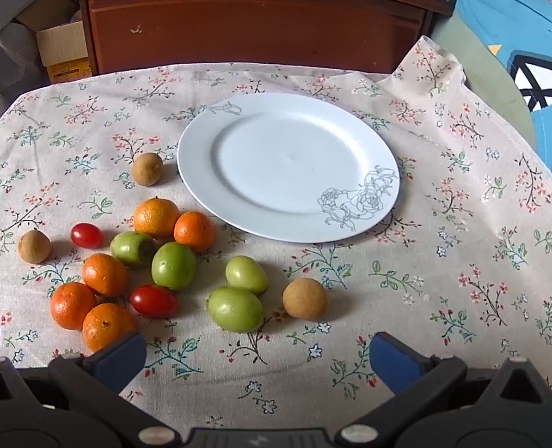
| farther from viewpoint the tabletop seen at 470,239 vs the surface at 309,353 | tabletop seen at 470,239 |
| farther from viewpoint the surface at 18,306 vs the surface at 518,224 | surface at 518,224 |
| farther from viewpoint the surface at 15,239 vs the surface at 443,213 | surface at 443,213 |
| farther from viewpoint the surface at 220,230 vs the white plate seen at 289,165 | white plate seen at 289,165 |
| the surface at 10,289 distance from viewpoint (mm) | 203 |
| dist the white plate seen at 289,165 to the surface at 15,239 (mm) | 256 |
